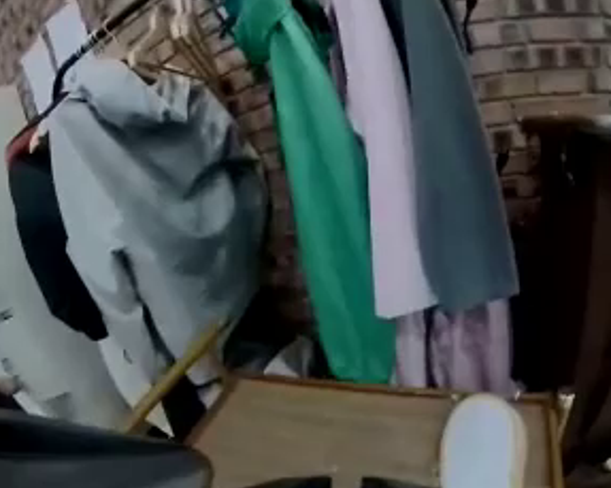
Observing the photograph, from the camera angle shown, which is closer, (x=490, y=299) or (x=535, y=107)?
(x=490, y=299)

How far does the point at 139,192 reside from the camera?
0.69 m

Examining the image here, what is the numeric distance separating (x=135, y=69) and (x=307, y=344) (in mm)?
924

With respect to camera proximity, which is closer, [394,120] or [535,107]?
[394,120]

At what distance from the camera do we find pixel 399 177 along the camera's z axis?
1.295 feet

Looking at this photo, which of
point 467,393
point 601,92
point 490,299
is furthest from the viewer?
point 601,92

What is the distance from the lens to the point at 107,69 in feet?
2.09

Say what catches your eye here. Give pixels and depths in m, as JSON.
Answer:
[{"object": "slipper", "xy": [482, 452], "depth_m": 0.316}]

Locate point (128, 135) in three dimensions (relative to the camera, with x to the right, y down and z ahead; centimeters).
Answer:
(-39.1, -25.1, 69.5)

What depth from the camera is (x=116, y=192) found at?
0.64m

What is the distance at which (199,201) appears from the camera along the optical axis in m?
0.83

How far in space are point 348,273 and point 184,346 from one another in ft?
1.42

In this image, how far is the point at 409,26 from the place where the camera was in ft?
1.09

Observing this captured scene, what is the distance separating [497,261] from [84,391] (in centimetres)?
159.0

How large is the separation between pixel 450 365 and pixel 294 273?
23.86 inches

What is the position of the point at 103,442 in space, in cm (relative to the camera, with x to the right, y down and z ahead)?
(-7.3, 6.4, 9.0)

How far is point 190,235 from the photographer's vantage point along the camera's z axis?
761 mm

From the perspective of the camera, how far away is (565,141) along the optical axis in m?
0.34
